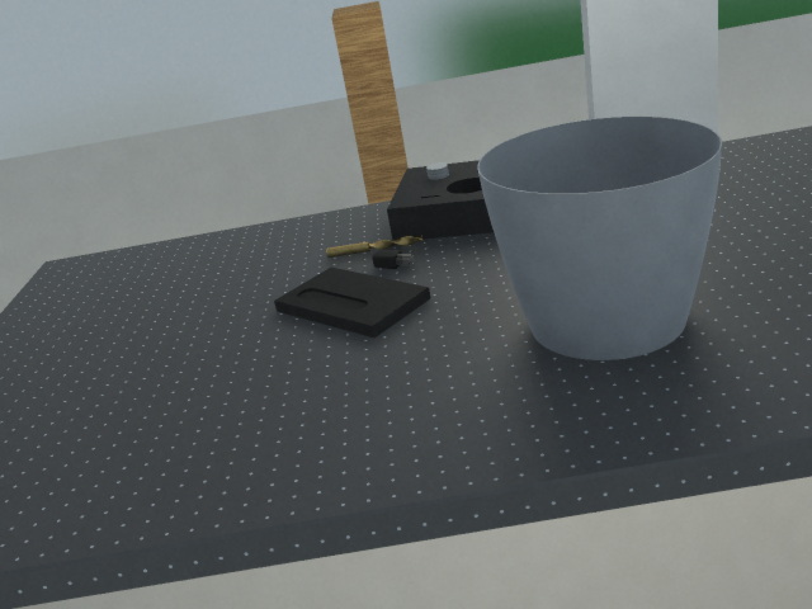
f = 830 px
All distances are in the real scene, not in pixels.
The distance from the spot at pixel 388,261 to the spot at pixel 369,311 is 10.9cm.
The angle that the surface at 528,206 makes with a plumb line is 4 degrees.
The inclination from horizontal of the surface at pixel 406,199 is 0 degrees.
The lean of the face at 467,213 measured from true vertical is 0 degrees.
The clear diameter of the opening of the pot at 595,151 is 16.6cm.
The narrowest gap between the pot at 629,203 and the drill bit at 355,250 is 19.0cm.
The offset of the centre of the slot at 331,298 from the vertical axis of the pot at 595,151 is 24.3cm.
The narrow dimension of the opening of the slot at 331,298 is 2.0cm.
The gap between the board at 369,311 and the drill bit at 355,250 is 4.8cm.
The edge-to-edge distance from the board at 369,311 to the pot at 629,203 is 9.7cm.
